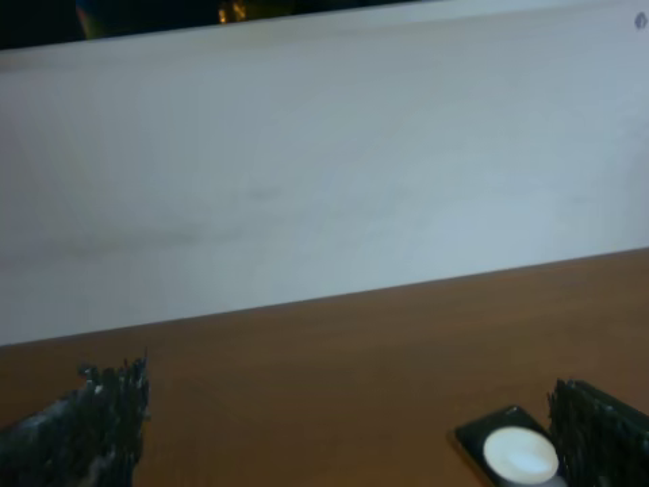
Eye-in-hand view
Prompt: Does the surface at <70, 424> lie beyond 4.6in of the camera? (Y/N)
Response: N

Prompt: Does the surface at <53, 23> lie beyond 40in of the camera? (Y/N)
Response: N

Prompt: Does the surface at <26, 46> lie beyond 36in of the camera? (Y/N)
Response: N

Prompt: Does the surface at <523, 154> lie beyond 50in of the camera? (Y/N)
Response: N

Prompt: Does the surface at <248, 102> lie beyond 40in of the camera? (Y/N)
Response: N

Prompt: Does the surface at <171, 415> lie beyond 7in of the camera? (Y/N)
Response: Y

